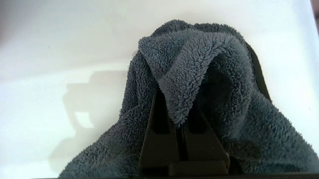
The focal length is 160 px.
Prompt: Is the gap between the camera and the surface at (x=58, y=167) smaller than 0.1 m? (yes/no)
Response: No.

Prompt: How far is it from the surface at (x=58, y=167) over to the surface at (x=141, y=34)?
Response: 0.157 m.

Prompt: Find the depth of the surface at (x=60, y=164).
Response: 0.159 m.

